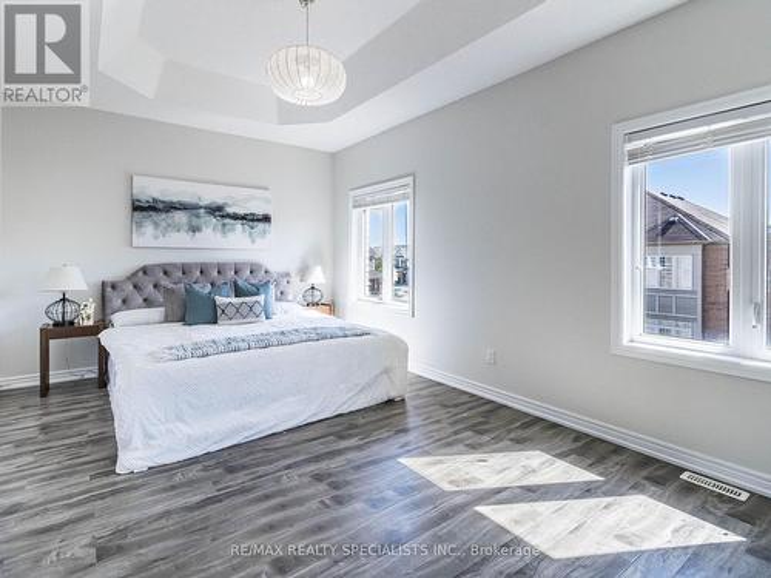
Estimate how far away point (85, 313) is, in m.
3.99
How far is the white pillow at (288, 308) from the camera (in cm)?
479.9
